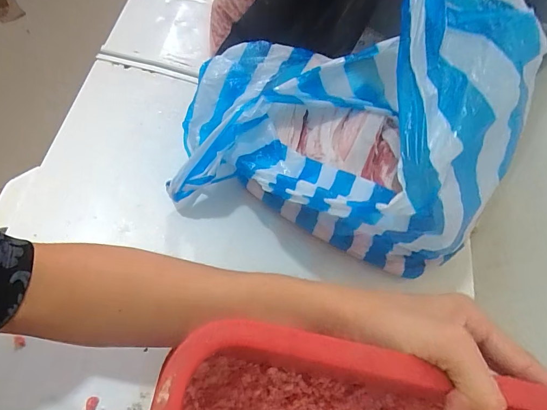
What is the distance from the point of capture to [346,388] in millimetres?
383

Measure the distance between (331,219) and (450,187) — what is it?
168 mm

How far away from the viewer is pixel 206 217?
506mm

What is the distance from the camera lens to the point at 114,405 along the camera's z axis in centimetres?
39.7

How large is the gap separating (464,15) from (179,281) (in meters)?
0.317

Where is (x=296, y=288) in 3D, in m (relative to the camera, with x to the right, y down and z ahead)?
(0.016, 0.062, 0.282)

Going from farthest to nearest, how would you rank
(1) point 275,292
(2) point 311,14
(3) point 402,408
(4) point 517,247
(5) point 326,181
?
(4) point 517,247
(2) point 311,14
(5) point 326,181
(3) point 402,408
(1) point 275,292

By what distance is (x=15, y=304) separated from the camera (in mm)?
270

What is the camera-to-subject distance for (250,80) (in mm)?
437

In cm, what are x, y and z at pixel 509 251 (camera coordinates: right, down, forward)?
(38.3, 7.3, 65.4)

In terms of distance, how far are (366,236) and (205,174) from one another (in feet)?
0.690

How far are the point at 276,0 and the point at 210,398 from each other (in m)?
0.511

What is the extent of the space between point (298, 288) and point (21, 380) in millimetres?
336

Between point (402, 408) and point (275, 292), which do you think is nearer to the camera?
point (275, 292)

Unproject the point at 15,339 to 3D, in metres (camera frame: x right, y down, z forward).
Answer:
(-0.292, 0.151, 0.386)

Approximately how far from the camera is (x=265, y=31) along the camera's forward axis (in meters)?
0.553

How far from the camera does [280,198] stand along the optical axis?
50.0 centimetres

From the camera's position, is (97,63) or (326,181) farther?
(97,63)

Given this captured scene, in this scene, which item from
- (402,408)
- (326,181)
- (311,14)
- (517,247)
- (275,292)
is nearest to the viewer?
(275,292)

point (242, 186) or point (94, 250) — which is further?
point (242, 186)

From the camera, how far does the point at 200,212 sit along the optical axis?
508mm

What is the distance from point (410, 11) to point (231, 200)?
31.1cm

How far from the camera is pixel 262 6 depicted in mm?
510
